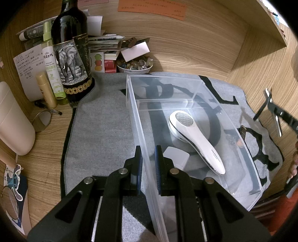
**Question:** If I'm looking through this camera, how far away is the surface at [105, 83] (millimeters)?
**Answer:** 254 mm

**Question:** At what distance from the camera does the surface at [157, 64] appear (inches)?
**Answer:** 15 in

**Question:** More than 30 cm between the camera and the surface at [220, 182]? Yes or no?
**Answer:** No

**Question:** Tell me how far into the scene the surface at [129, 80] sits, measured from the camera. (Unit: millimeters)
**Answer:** 175 mm

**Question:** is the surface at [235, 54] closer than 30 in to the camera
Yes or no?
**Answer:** Yes

